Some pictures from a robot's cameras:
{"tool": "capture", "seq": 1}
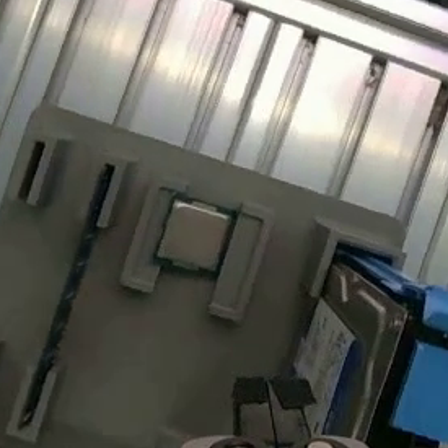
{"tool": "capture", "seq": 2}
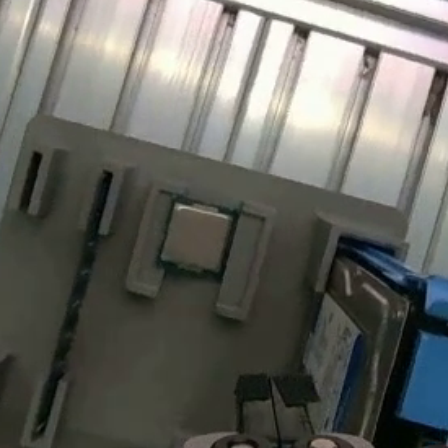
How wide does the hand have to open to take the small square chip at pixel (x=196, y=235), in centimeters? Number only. 3.2
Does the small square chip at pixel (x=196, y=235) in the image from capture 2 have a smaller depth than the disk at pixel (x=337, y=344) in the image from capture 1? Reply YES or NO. NO
